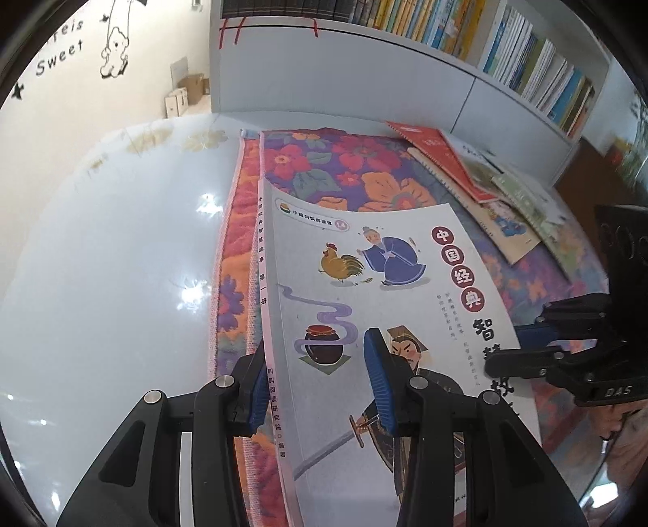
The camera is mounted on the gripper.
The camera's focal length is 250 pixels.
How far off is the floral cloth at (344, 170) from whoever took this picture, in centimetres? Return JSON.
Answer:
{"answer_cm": 27.2}
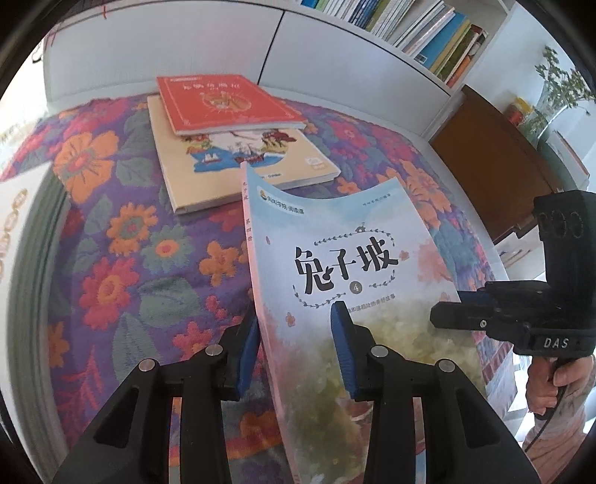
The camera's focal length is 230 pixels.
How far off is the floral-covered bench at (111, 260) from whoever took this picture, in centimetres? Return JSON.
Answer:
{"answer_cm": 12.0}
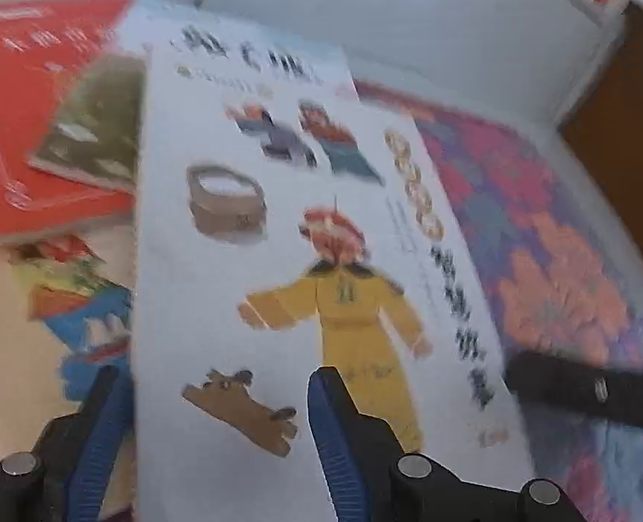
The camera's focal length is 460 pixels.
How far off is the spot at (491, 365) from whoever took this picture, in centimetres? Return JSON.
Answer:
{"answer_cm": 19.9}
